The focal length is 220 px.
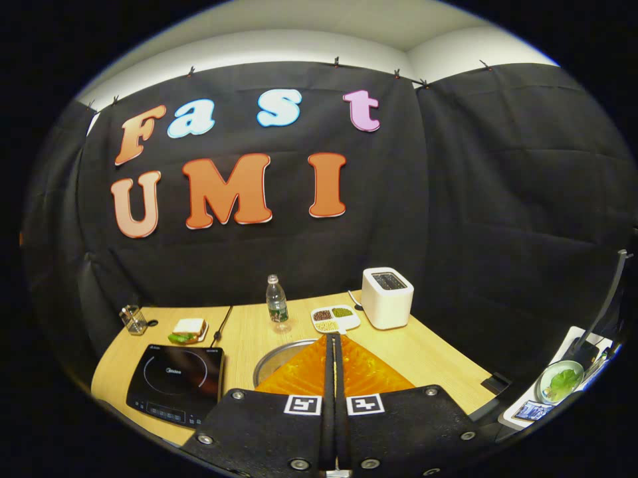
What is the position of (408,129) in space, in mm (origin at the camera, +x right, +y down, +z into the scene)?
(445, -643, 884)

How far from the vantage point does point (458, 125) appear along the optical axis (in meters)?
0.676

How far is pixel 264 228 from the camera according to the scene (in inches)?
32.13

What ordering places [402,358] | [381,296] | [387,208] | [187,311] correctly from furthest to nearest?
[387,208] → [187,311] → [381,296] → [402,358]

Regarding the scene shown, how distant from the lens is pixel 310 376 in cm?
8.6

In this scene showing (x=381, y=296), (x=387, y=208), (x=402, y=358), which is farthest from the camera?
(x=387, y=208)

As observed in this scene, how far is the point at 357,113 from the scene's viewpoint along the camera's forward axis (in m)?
0.803

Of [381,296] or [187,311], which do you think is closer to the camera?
[381,296]

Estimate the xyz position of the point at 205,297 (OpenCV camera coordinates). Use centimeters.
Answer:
(-49.7, 28.3, 79.7)

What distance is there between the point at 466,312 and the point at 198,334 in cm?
106.7

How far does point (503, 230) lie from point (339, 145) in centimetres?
76.5

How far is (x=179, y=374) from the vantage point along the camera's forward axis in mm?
322

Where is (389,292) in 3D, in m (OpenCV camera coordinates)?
(0.194, 0.167, 0.547)

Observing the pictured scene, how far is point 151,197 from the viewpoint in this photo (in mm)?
646

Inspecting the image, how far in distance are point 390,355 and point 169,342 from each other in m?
0.691

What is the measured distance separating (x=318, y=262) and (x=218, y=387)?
68.0 centimetres

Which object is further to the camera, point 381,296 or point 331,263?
point 331,263

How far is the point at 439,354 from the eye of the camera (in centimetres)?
41.1

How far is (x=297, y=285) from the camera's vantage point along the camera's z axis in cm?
90.3

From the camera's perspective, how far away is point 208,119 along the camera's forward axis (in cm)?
62.7

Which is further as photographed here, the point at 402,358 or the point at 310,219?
the point at 310,219

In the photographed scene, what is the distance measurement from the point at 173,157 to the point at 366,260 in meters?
0.981
